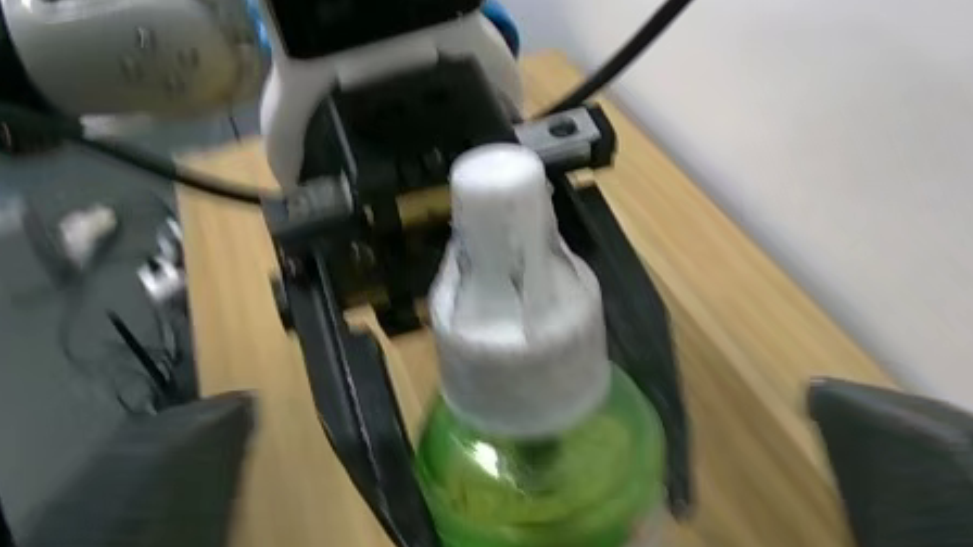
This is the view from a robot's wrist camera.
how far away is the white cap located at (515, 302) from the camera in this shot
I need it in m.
0.121 meters
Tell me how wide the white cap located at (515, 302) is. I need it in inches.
1.0 inches
